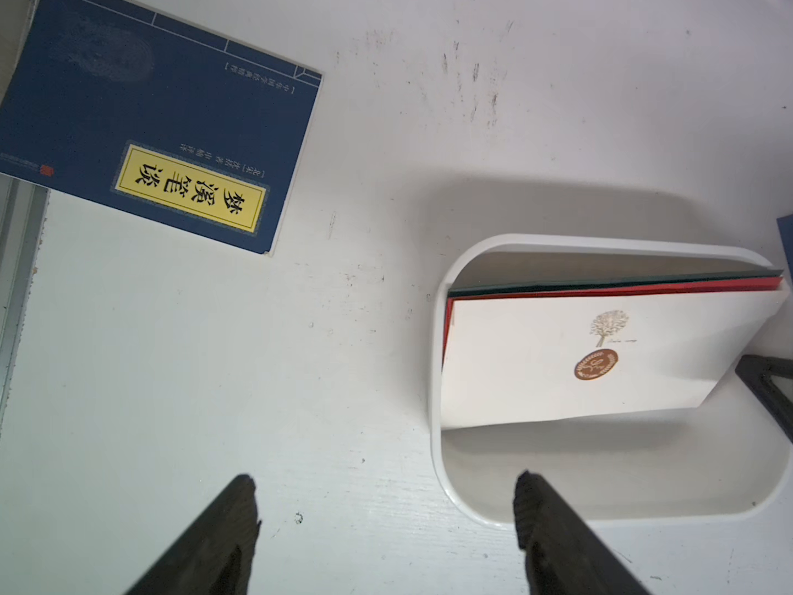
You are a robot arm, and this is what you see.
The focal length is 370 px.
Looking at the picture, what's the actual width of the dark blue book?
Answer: 12.9 centimetres.
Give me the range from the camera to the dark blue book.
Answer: 24.9 centimetres.
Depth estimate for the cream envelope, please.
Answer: 24.1 centimetres.
